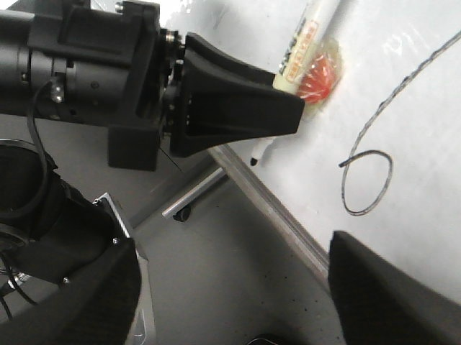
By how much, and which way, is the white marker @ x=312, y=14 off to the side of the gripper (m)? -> 0.045 to the right
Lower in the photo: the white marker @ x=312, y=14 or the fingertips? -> The fingertips.
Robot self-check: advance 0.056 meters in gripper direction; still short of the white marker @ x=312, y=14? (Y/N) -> Y.
